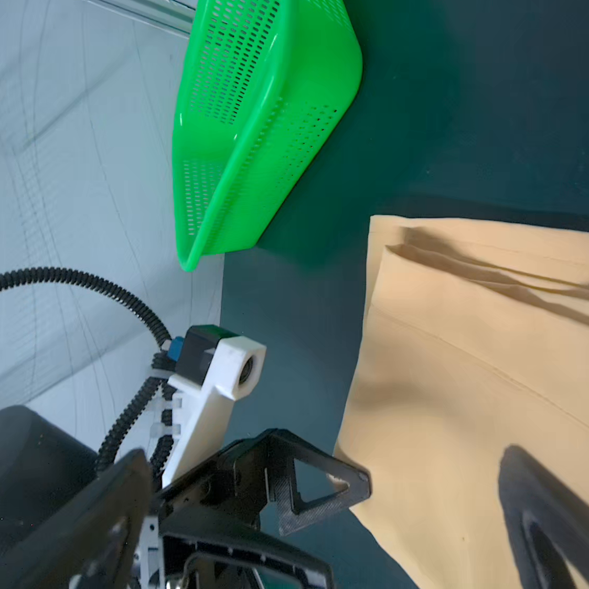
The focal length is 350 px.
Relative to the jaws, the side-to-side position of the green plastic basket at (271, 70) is three centimetres to the left.
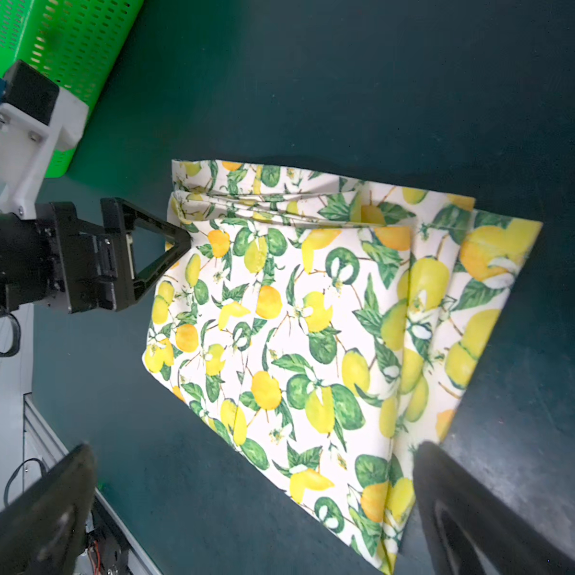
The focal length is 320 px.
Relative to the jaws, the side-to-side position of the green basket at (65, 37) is eighteen centimetres to the left.
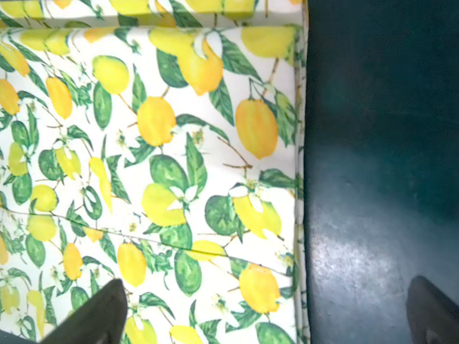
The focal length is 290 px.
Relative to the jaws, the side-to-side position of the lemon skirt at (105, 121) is eight centimetres to the left.
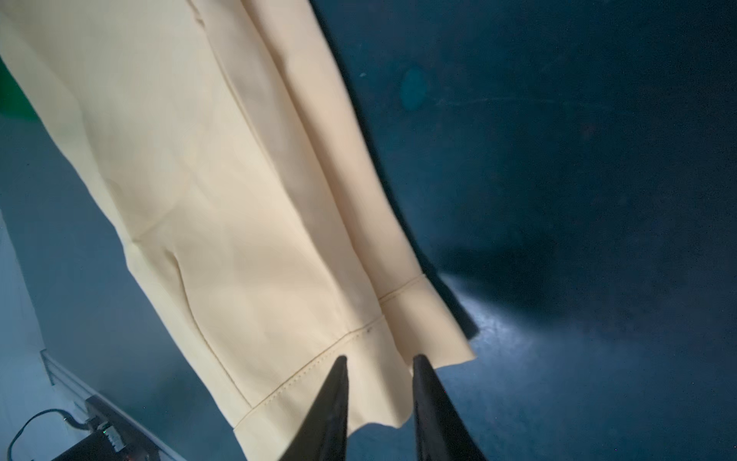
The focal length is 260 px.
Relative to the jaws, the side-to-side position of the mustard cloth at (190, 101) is ten centimetres to the left.
